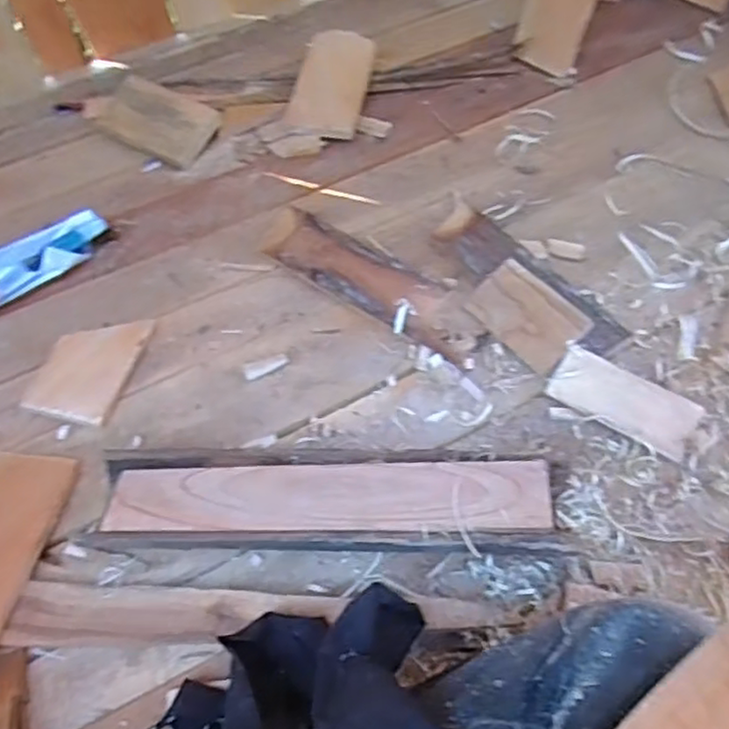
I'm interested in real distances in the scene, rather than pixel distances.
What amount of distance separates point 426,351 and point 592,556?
264 millimetres

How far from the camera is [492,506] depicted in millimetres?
578

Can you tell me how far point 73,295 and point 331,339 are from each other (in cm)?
33.0

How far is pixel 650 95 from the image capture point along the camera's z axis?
98.7 centimetres

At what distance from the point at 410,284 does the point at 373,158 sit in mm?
260

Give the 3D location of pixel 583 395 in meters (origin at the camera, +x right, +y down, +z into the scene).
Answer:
(0.217, 0.031, 0.685)

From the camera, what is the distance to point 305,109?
96.8 centimetres

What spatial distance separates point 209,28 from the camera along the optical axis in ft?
3.670

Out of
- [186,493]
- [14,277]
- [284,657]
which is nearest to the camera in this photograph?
[284,657]

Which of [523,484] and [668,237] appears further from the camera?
[668,237]

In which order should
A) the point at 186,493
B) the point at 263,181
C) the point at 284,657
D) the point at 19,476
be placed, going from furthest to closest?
1. the point at 263,181
2. the point at 19,476
3. the point at 186,493
4. the point at 284,657

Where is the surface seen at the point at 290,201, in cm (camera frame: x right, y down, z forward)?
(-9.8, -21.5, 90.8)

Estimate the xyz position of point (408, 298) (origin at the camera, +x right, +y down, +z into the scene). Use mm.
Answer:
(49, -73, 761)

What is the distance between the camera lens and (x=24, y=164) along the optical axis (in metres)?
0.978

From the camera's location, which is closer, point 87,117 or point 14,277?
point 14,277

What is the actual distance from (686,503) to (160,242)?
0.673 metres

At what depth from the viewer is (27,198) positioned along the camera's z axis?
3.098 feet

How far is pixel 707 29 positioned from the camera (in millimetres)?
1032

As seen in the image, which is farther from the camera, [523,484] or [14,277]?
[14,277]

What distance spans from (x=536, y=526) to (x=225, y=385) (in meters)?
0.356

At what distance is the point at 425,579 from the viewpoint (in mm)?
610

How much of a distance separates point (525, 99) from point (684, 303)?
0.402 metres

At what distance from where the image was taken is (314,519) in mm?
585
